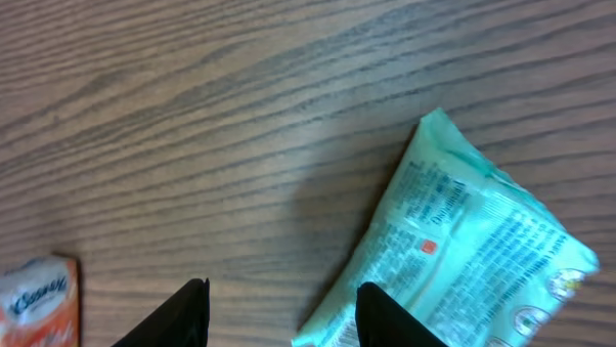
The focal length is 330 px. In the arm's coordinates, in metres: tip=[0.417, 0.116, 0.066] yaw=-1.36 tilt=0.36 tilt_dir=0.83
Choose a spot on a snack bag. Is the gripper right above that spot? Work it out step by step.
Snack bag: pixel (18, 305)
Spot straight below the gripper: (317, 226)
Error right in the image ≈ -0.148 m
Error up in the image ≈ -0.043 m
Image right, in the arm's axes = (cos(yaw), sin(yaw)) = (cos(-1.36), sin(-1.36)) = (0.209, -0.978)
Image up, in the arm's axes = (-sin(yaw), cos(yaw)) = (0.978, 0.209)
Move = error right × image right + error up × image up = -0.148 × (0.209, -0.978) + (-0.043) × (0.978, 0.209) = (-0.073, 0.136) m
Goal = tip + move = (0.417, 0.116) + (-0.073, 0.136) = (0.344, 0.252) m
Distance to move = √((-0.073)² + 0.136²) = 0.154 m
Lined up (within 0.02 m)? 0.154 ≥ 0.02, so no
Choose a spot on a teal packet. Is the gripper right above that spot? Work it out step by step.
Teal packet: pixel (469, 253)
Spot straight below the gripper: (317, 226)
Error right in the image ≈ 0.061 m
Error up in the image ≈ 0.003 m
Image right, in the arm's axes = (cos(yaw), sin(yaw)) = (cos(-1.36), sin(-1.36)) = (0.209, -0.978)
Image up, in the arm's axes = (-sin(yaw), cos(yaw)) = (0.978, 0.209)
Move = error right × image right + error up × image up = 0.061 × (0.209, -0.978) + 0.003 × (0.978, 0.209) = (0.016, -0.059) m
Goal = tip + move = (0.417, 0.116) + (0.016, -0.059) = (0.433, 0.057) m
Distance to move = √(0.016² + (-0.059)²) = 0.061 m
Lined up (within 0.02 m)? 0.061 ≥ 0.02, so no
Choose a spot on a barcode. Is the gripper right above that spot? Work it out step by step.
Barcode: pixel (344, 339)
Spot straight below the gripper: (317, 226)
Error right in the image ≈ 0.017 m
Error up in the image ≈ -0.047 m
Image right, in the arm's axes = (cos(yaw), sin(yaw)) = (cos(-1.36), sin(-1.36)) = (0.209, -0.978)
Image up, in the arm's axes = (-sin(yaw), cos(yaw)) = (0.978, 0.209)
Move = error right × image right + error up × image up = 0.017 × (0.209, -0.978) + (-0.047) × (0.978, 0.209) = (-0.042, -0.026) m
Goal = tip + move = (0.417, 0.116) + (-0.042, -0.026) = (0.375, 0.090) m
Distance to move = √((-0.042)² + (-0.026)²) = 0.049 m
Lined up (within 0.02 m)? 0.049 ≥ 0.02, so no
